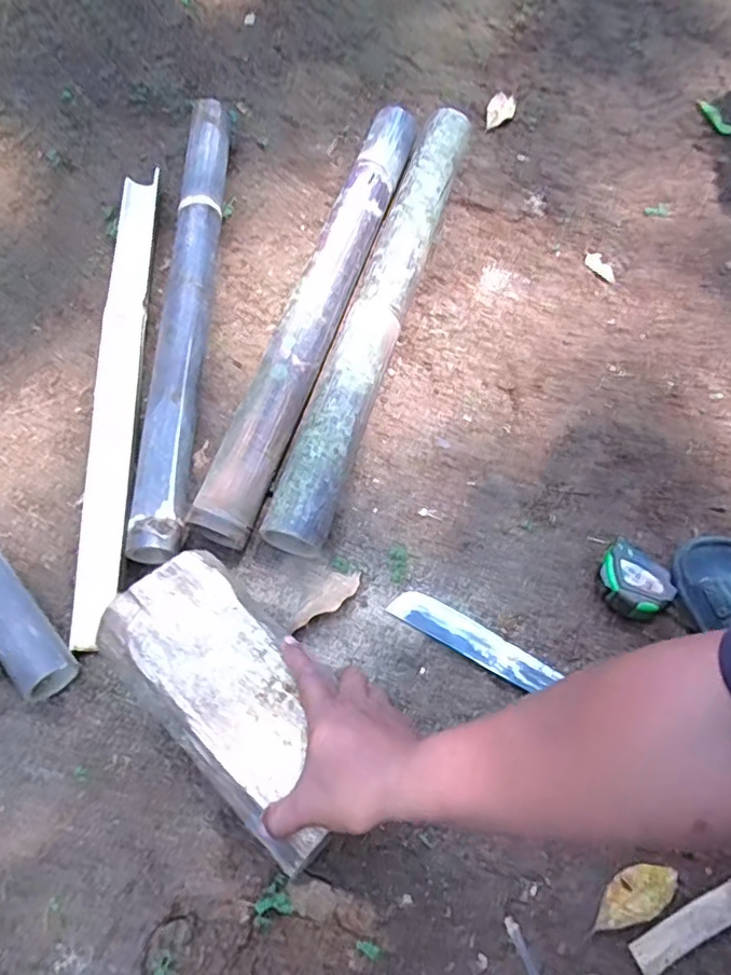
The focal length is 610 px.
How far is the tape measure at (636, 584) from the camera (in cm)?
66.1
